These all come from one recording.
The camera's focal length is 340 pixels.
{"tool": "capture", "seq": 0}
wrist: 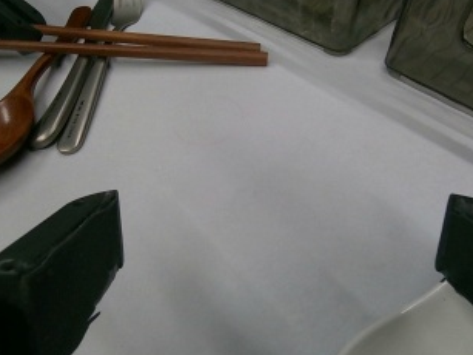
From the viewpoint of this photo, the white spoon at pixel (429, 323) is 11cm away.
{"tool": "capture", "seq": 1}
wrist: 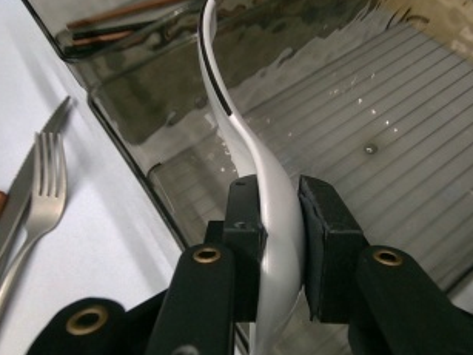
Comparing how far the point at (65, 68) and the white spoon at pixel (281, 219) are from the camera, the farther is the point at (65, 68).
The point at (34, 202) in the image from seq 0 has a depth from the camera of 16cm.
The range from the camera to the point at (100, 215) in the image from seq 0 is 7cm.
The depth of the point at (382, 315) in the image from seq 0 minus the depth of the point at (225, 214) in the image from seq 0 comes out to -3cm.
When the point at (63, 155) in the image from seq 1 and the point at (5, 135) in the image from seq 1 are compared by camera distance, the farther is the point at (5, 135) in the image from seq 1.
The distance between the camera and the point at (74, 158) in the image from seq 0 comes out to 18cm.
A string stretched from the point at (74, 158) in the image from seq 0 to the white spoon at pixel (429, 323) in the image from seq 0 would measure 17cm.
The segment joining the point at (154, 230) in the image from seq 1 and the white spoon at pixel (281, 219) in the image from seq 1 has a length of 13cm.
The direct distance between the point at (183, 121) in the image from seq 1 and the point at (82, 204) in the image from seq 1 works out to 9cm.
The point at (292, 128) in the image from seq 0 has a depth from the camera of 18cm.
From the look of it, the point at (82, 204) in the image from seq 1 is 21cm from the camera.
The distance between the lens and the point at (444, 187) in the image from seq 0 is 15cm.
